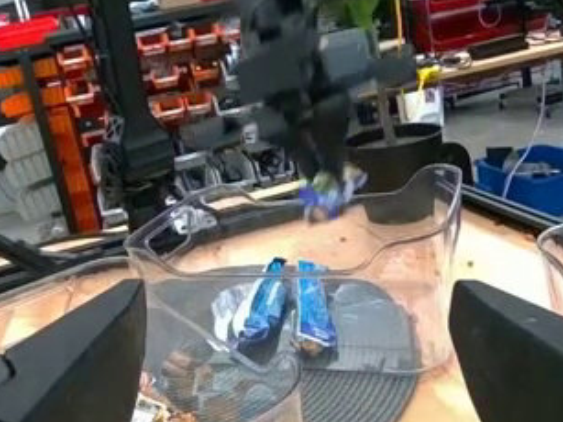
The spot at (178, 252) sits 0.8 m from the camera.
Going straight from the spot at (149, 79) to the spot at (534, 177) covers 1.9 m.
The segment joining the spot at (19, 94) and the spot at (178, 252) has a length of 2.3 m.
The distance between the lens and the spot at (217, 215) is 0.8 m.
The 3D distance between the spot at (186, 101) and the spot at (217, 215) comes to 1.7 m.
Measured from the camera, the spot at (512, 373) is 0.1 m away.
